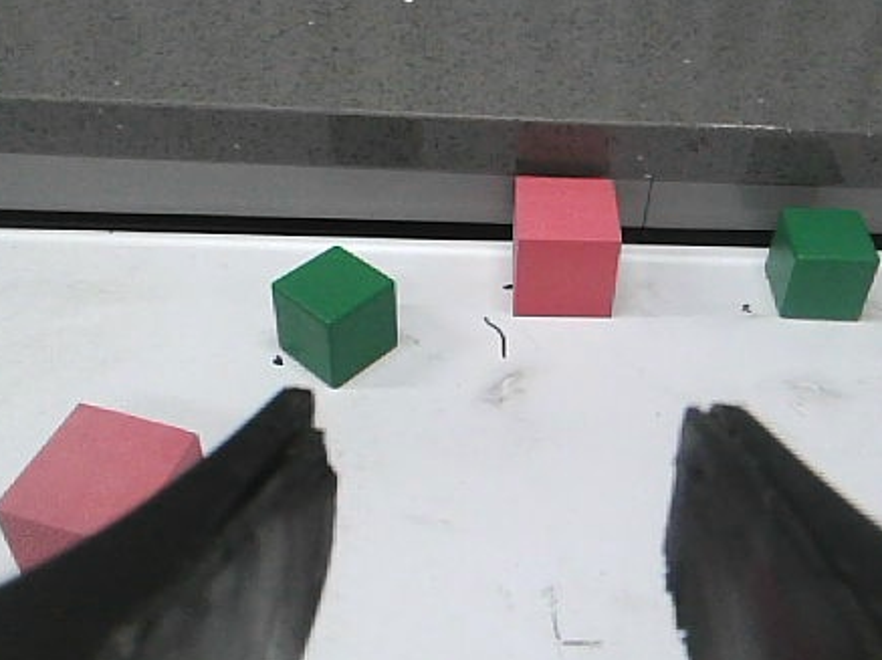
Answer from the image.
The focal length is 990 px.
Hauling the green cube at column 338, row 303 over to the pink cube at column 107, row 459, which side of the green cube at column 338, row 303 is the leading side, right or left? Left.
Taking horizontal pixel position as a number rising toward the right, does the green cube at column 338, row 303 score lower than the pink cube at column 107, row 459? No.
